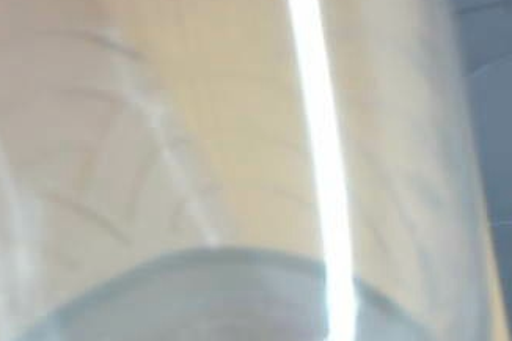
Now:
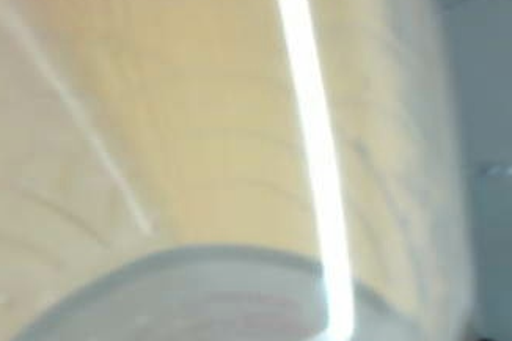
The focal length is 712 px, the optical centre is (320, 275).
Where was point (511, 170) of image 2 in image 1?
out of view
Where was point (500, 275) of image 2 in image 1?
out of view
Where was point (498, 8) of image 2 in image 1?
out of view
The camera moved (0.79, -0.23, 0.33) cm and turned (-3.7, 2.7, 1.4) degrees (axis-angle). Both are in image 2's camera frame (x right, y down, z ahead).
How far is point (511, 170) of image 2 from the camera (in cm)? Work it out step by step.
Match in image 1: out of view, so can't triangulate
Depth ≈ 165.4 cm
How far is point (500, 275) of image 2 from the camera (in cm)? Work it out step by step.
Match in image 1: out of view, so can't triangulate
Depth ≈ 172.5 cm
